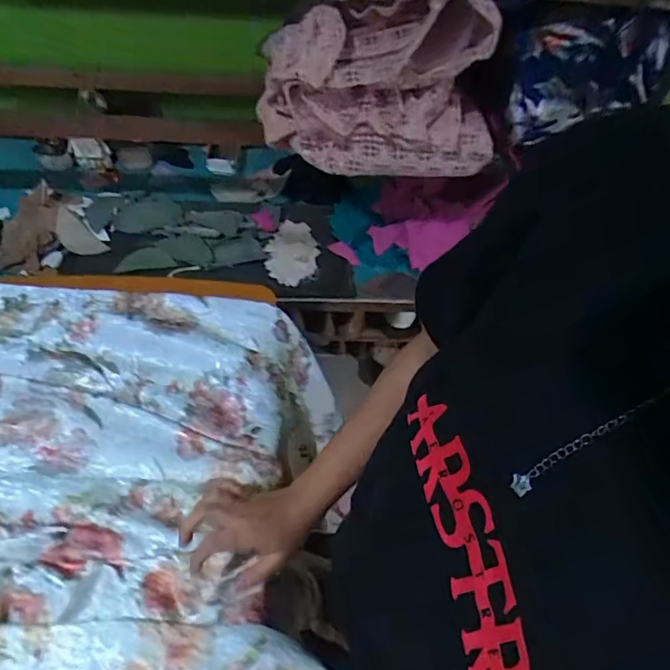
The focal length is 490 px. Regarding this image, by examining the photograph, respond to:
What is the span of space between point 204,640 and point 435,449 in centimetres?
37.1

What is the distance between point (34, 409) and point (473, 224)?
80.2 cm

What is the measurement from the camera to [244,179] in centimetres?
105.0

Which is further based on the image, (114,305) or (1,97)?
(1,97)

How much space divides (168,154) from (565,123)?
2.549 feet

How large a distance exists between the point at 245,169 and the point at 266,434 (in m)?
0.66

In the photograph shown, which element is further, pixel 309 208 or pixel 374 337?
pixel 374 337

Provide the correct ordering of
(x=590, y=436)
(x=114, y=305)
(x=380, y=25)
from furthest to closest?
(x=114, y=305)
(x=380, y=25)
(x=590, y=436)

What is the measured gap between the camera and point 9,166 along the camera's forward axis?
3.349 ft

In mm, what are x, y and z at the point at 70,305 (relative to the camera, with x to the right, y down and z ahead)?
(-373, -41, 692)

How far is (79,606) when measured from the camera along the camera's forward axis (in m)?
0.49

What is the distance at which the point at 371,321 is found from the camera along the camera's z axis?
111.8cm

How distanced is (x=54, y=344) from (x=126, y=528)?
29.9 cm

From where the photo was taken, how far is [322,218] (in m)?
1.01

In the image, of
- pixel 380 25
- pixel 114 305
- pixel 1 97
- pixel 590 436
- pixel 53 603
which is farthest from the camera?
pixel 1 97

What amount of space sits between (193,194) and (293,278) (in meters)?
0.30

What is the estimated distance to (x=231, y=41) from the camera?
103.2 cm

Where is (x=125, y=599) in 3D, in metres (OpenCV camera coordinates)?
(-0.215, 0.271, 0.503)

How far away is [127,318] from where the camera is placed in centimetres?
69.2

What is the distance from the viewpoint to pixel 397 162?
0.70 metres

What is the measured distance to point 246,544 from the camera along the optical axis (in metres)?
0.48

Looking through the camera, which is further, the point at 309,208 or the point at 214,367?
the point at 309,208

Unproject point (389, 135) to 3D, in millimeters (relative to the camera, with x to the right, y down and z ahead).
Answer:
(73, -269, 661)
